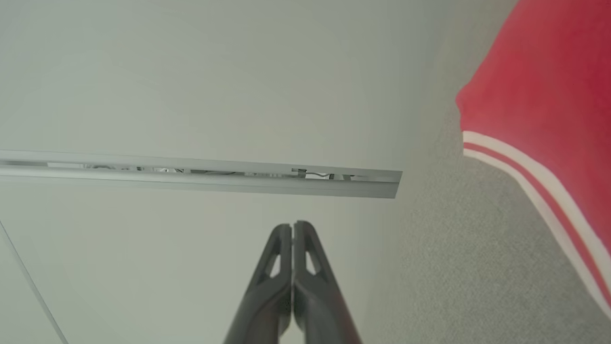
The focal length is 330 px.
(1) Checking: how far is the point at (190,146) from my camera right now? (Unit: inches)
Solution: It's roughly 29.1 inches from the lens.
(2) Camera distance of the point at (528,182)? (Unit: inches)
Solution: I'd say 6.0 inches.
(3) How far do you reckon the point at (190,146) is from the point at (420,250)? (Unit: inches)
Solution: I get 22.3 inches.
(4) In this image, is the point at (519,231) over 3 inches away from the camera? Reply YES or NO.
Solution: YES.
